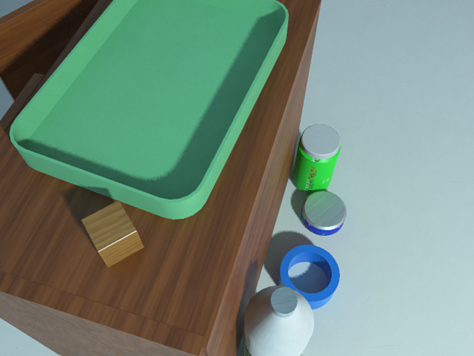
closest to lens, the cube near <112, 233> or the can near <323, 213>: cube
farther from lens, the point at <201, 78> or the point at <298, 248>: point at <298, 248>
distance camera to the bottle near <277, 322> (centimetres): 54.3
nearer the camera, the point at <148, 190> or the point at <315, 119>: point at <148, 190>
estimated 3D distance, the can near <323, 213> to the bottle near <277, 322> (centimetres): 38.3
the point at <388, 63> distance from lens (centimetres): 114.8
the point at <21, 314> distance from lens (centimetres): 50.7
